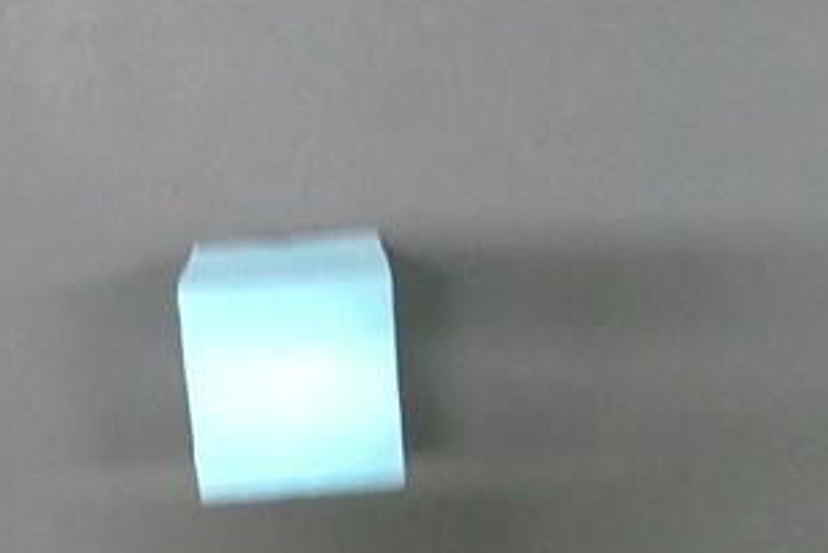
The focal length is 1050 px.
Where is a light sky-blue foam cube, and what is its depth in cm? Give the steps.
Pixel: (287, 319)
Edge pixels: (186, 375), (396, 359)
Apparent size = √((396 - 186)² + (375 - 359)²) = 211 px
Physical size ≈ 5.6 cm
Depth = focal length · physical size / apparent size = 1050 · 5.6 / 211 = 27.9 cm
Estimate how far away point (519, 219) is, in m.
0.332
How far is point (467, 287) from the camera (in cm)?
33.9
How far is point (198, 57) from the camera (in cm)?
31.6
